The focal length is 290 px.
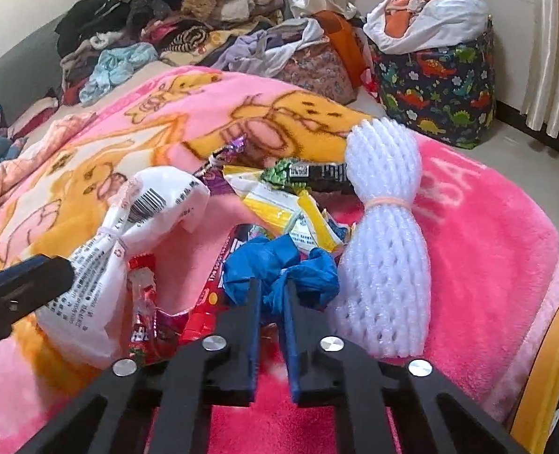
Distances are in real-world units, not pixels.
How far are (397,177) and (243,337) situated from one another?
0.399 ft

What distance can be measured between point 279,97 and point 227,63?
3.624ft

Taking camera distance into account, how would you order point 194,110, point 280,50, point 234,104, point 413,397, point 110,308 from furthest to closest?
1. point 280,50
2. point 194,110
3. point 234,104
4. point 110,308
5. point 413,397

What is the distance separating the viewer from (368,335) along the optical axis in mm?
122

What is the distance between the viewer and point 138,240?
17.9 centimetres

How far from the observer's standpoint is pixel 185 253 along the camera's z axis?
0.706 ft

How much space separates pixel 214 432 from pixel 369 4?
1799 mm

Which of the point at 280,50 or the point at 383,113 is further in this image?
the point at 383,113

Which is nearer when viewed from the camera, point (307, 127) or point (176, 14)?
point (307, 127)

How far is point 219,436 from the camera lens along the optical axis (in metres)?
0.120

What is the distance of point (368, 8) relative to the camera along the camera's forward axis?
47.87 inches

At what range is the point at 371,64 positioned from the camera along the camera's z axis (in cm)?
135.8

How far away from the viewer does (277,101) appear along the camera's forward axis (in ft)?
1.111

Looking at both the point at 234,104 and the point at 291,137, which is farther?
the point at 234,104

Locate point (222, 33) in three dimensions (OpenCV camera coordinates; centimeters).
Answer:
(-30.9, -106.5, 130.9)

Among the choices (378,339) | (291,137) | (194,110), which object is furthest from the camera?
(194,110)

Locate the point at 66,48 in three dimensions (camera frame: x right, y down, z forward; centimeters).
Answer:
(-125.9, -104.4, 110.0)

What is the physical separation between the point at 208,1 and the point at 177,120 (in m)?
1.299

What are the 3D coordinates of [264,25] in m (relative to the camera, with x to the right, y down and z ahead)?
(-0.080, -1.165, 1.370)

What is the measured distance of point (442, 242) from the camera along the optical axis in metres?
0.176

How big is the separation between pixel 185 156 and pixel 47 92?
1.989 meters

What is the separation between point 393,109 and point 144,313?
120.6cm

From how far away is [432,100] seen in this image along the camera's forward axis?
2.840 ft
